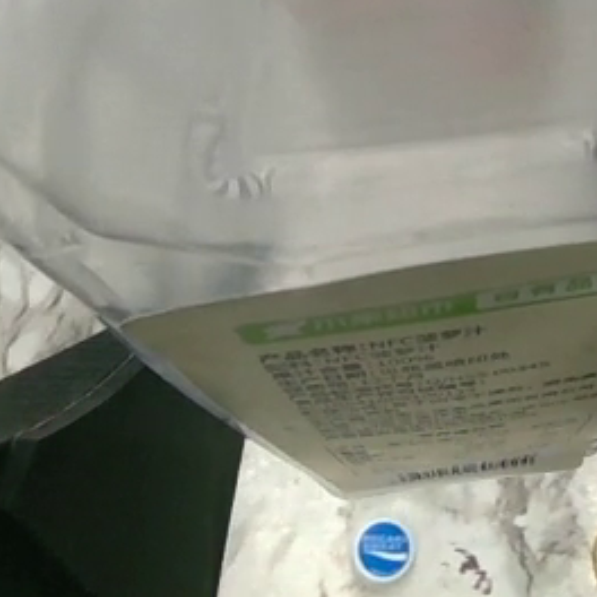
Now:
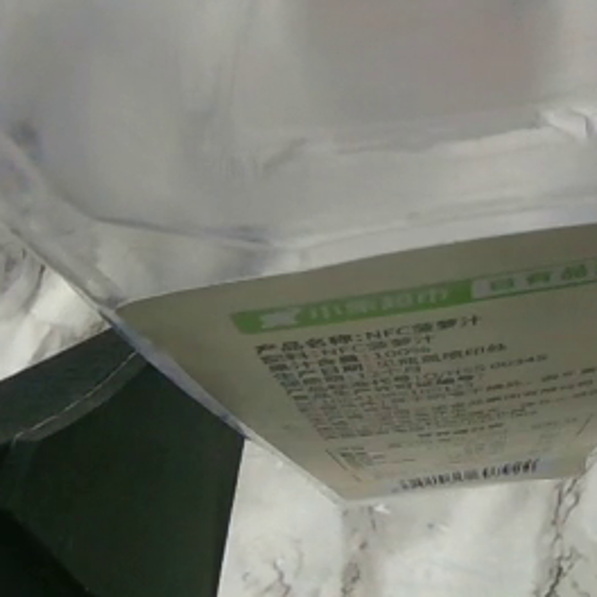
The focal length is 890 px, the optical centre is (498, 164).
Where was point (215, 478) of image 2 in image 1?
on the gripper
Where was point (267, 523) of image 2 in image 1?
out of view
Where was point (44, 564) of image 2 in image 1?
on the gripper
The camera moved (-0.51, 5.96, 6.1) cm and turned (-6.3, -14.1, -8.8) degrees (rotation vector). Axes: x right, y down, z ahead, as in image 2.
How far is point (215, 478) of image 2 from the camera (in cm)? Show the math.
Same point in image 1: it moves with the camera, so can't triangulate
Estimated depth ≈ 12.1 cm
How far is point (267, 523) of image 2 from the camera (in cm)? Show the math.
Same point in image 1: out of view, so can't triangulate
Estimated depth ≈ 35.3 cm
